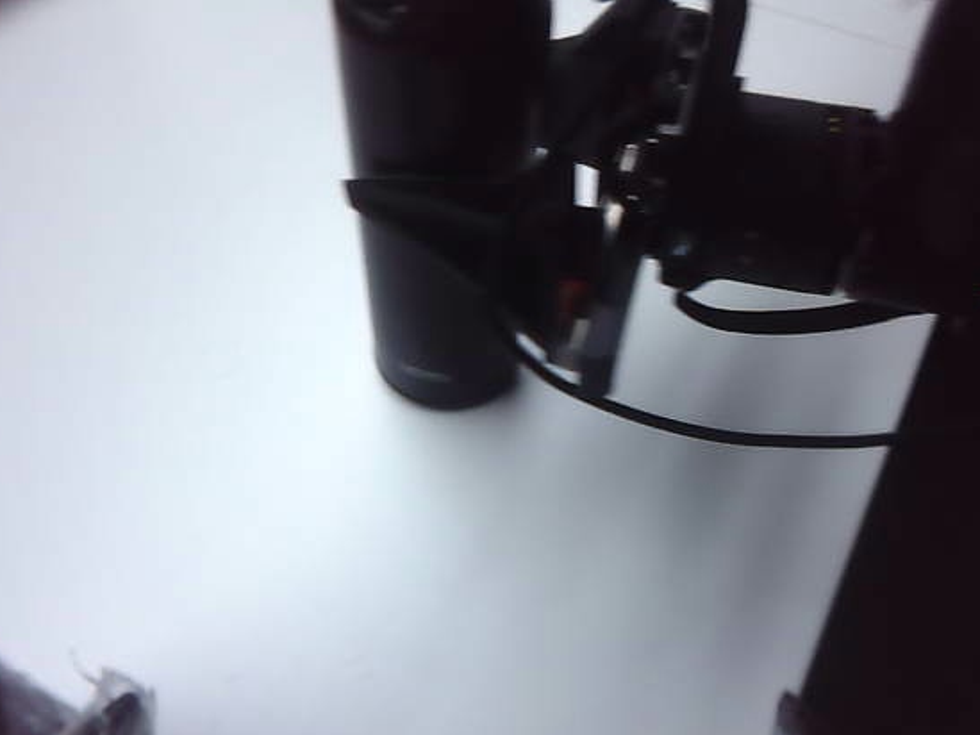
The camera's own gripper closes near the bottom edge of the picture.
Q1. How far to go forward till I'm level with the thermos located at (434,327)? Tell me briefly.
A1. 21.8cm along the approach axis.

Q2. Sideways adjustment for the thermos located at (434,327)? Tell me briefly.
A2. About 3.0cm left, I think.

